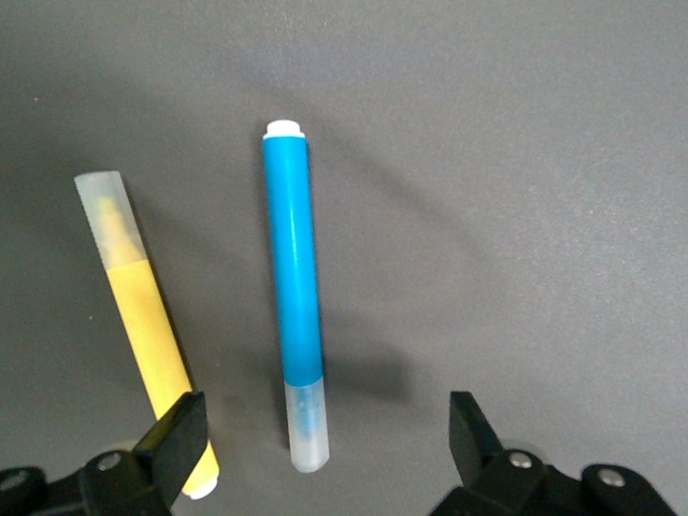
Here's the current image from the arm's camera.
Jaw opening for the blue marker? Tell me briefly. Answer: Close to 0.6 in.
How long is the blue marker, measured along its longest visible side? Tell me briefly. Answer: That's around 5.3 in.
